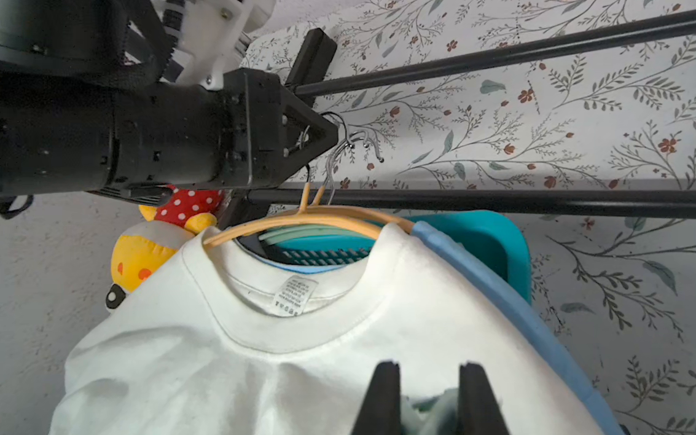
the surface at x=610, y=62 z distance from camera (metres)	0.34
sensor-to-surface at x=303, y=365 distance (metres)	0.27
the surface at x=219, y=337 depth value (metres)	0.32
